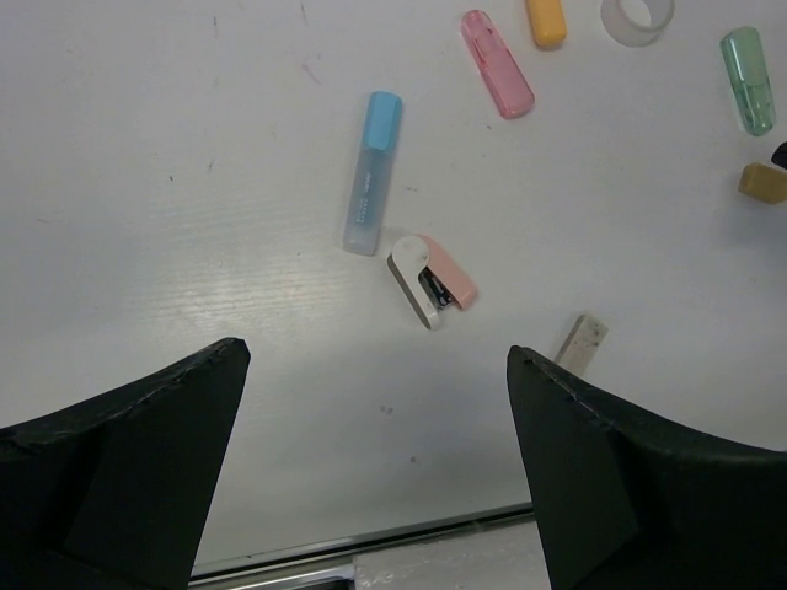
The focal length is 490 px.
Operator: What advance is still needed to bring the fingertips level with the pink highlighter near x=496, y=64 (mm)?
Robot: 278 mm.
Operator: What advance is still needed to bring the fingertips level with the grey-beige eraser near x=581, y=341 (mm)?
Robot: 119 mm.
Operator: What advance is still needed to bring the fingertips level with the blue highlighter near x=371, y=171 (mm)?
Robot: 202 mm.
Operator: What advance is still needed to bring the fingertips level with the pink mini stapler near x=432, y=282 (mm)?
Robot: 137 mm.
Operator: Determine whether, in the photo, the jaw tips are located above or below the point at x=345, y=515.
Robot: Above.
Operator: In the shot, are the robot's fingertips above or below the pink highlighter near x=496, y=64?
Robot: Below.
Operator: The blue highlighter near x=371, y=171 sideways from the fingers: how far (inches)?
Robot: 0.4 in to the left.
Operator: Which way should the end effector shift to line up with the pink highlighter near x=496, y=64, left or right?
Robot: Right.
